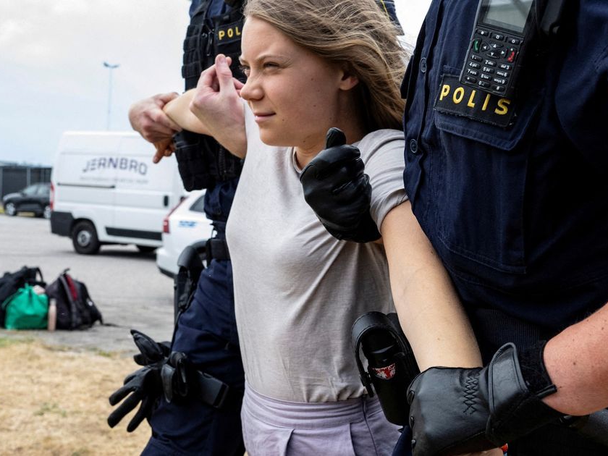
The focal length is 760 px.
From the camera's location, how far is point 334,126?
60.2 inches

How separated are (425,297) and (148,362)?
1286mm

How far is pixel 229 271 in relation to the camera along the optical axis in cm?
208

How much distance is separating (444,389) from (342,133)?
17.9 inches

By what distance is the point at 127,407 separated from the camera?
2.09 metres

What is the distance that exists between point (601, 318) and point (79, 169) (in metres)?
12.7

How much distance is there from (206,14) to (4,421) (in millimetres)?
2451

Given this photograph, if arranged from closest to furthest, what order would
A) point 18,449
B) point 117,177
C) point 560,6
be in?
1. point 560,6
2. point 18,449
3. point 117,177

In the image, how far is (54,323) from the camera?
6.50 metres

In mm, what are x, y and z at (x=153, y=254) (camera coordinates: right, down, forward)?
(-2806, 494, 13968)

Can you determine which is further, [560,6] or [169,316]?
[169,316]

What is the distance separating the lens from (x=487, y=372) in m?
0.96

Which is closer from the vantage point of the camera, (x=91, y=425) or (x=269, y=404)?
(x=269, y=404)

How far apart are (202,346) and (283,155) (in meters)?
0.70

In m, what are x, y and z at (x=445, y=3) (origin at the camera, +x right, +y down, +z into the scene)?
(0.21, -0.34, 1.16)

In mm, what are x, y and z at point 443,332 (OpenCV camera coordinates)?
(197, 148, 1085)

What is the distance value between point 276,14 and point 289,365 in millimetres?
696

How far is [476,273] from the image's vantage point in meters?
1.08

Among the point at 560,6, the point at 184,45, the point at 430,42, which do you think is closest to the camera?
the point at 560,6

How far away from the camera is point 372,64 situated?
1.48 m

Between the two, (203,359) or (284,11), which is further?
(203,359)

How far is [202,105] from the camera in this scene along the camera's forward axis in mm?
1861

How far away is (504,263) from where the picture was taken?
3.35ft
